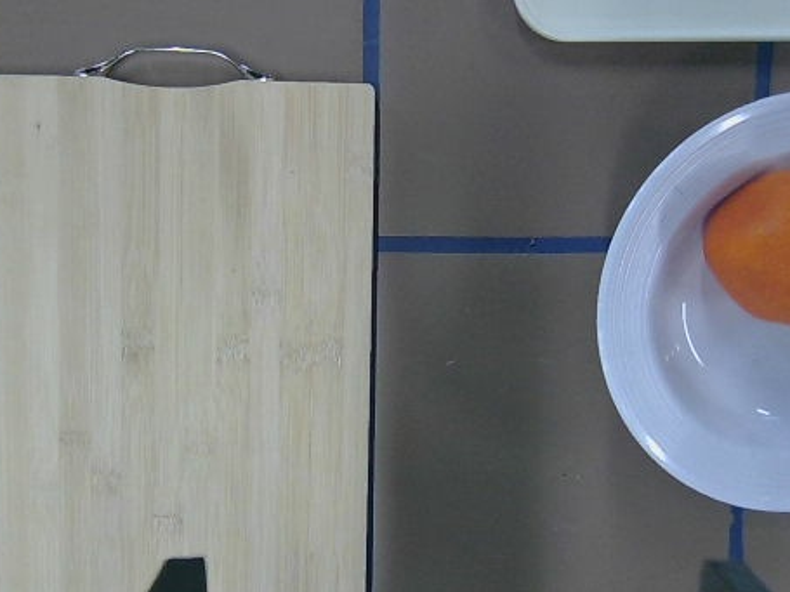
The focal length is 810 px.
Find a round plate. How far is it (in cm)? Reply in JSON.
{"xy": [770, 415], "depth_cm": 51.1}
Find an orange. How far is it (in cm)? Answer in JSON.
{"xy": [789, 245], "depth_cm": 43.6}
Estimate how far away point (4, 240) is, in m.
0.48
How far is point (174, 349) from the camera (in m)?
0.49
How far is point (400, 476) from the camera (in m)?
0.51
